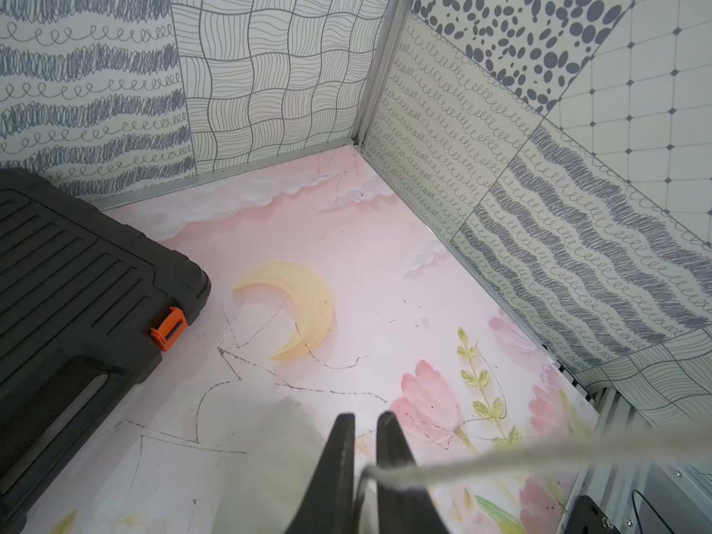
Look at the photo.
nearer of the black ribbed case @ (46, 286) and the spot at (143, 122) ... the black ribbed case @ (46, 286)
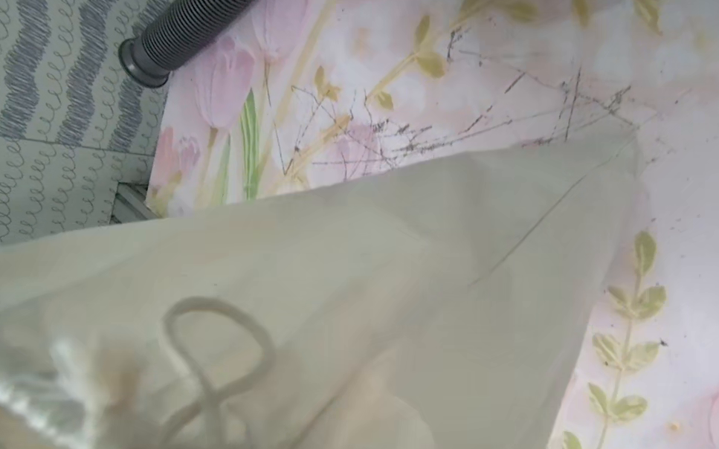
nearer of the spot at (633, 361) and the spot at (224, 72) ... the spot at (633, 361)
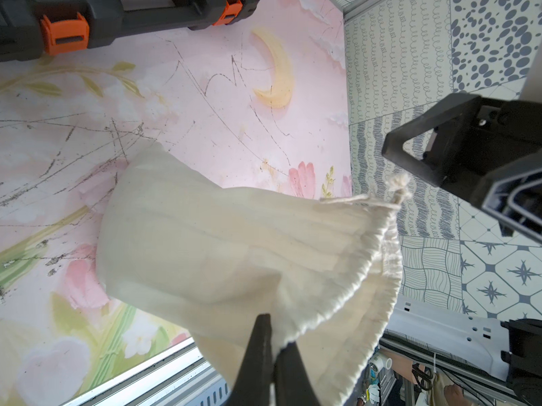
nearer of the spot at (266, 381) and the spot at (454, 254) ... the spot at (266, 381)
